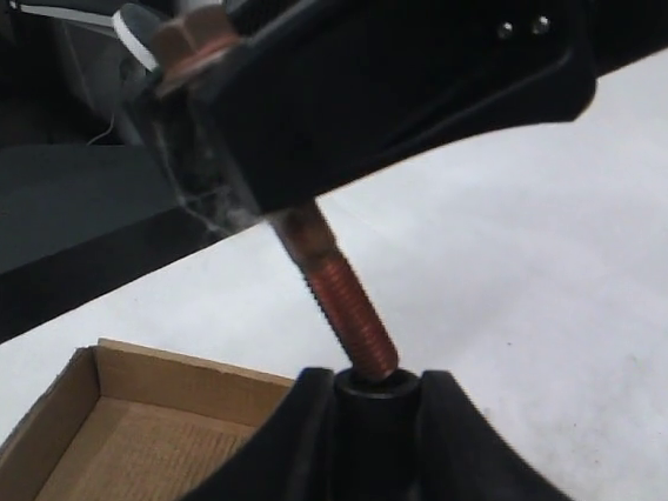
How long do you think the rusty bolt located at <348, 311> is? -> Roughly 0.035 m
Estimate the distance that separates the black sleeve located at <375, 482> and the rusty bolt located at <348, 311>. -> Roughly 0.032 m
